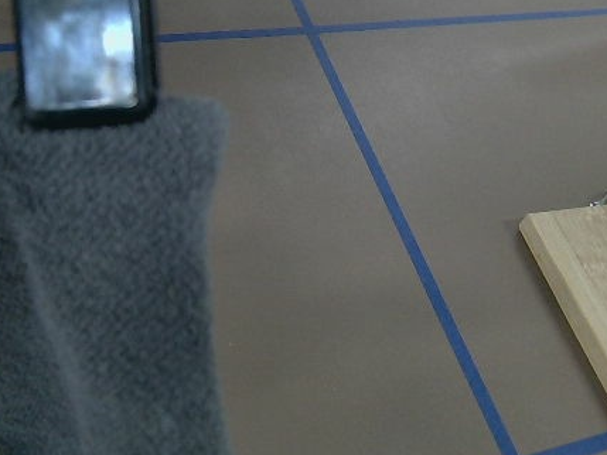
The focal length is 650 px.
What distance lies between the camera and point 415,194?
1.652 feet

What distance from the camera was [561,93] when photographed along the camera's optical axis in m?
0.609

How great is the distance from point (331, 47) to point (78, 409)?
0.500 meters

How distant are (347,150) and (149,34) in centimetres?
41.1

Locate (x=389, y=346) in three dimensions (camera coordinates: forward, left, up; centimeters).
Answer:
(42.2, -5.5, -7.6)

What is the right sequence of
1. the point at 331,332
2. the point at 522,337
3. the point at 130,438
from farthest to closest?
the point at 522,337 > the point at 331,332 > the point at 130,438

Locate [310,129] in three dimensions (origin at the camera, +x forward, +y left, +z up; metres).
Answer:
(0.524, -0.005, 0.078)

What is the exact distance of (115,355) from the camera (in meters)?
0.121

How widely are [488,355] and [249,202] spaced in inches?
7.51

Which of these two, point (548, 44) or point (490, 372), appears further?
point (548, 44)

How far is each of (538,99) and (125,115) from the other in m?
0.551

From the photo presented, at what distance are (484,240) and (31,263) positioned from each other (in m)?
0.410

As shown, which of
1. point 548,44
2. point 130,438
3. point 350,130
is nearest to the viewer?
point 130,438

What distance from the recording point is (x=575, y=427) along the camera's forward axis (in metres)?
0.415

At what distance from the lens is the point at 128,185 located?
0.112 meters

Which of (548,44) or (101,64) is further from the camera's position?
(548,44)

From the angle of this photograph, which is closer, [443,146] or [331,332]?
[331,332]

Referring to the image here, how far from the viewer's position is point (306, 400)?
1.277 ft

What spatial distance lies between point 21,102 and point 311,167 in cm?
39.3

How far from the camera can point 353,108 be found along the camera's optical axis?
54.8 cm

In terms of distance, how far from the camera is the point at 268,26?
0.588m

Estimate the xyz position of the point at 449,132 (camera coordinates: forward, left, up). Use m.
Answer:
(0.552, -0.120, 0.079)

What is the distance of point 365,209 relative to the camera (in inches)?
19.11
